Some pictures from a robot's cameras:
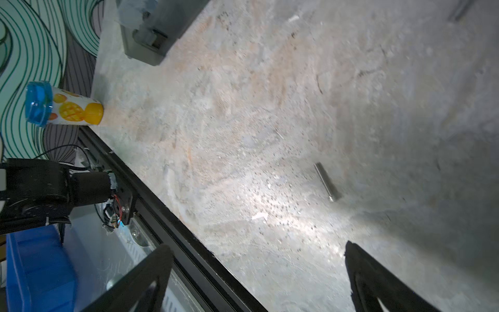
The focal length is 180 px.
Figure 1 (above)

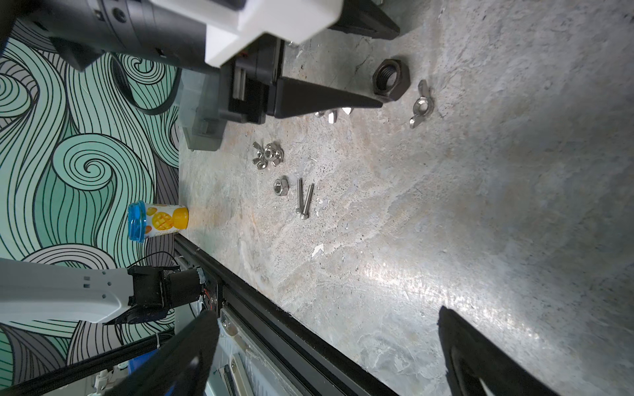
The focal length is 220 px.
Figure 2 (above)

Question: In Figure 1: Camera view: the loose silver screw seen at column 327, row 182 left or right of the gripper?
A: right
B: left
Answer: A

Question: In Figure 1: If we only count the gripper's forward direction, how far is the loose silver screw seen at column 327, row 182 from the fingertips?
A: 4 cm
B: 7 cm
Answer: B

